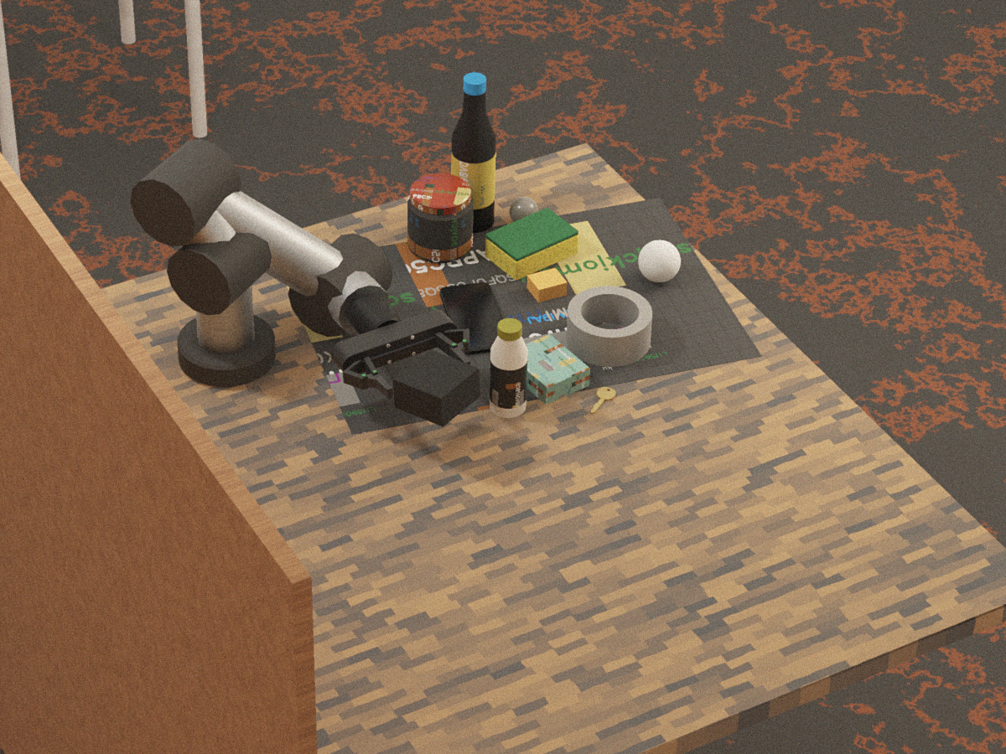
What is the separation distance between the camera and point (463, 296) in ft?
11.71

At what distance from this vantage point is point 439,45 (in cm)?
549.9

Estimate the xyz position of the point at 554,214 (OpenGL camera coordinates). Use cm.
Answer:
(7.0, 22.1, -366.7)

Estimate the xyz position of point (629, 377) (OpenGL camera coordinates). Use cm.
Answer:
(16.2, -0.1, -345.5)

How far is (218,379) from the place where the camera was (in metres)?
3.41

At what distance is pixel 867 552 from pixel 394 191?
2068 mm

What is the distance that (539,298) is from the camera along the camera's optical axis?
3.57 meters

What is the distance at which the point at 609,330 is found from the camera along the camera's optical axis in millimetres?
3452

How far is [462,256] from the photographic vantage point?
3.64 m

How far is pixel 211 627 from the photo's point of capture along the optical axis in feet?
9.11

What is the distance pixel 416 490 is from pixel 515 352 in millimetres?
214

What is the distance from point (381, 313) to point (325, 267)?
4.09 inches

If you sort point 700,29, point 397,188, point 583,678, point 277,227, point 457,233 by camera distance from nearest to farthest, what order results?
point 583,678 < point 277,227 < point 457,233 < point 397,188 < point 700,29

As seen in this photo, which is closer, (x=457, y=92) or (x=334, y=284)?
(x=334, y=284)

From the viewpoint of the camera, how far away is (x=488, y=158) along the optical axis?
3.63 m

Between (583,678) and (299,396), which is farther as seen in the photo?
(299,396)

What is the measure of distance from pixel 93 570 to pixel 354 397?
1.447 ft
